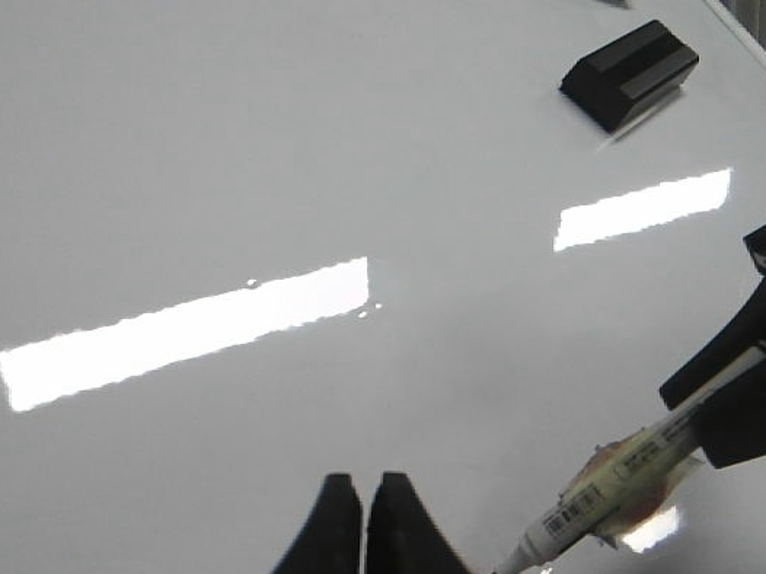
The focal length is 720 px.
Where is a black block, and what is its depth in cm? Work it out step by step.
Position in the image: (629, 75)
Edge pixels: (606, 45), (653, 103)
Size in the image = sqrt((653 - 606)^2 + (103 - 45)^2) = 75 px
Actual size ≈ 5.2 cm
Depth = focal length * actual size / size in the image = 720 * 5.2 / 75 = 49.9 cm
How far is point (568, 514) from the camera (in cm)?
25.6
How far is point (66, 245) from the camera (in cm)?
30.7
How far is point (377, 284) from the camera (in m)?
0.355
